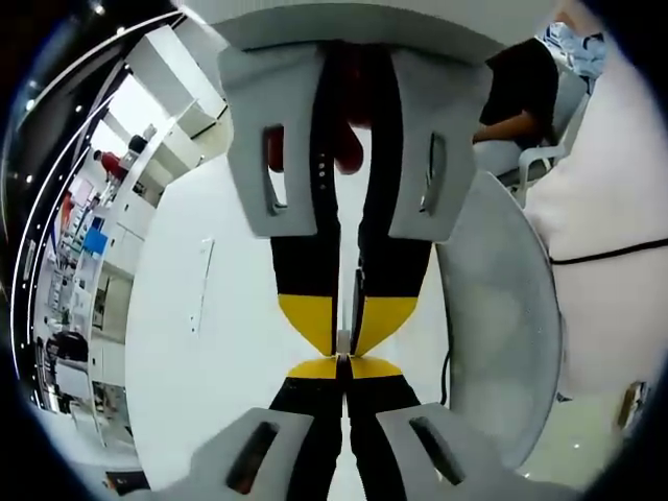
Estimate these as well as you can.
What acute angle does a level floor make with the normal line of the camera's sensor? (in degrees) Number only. 60
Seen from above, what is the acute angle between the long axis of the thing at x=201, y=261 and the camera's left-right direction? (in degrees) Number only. 87
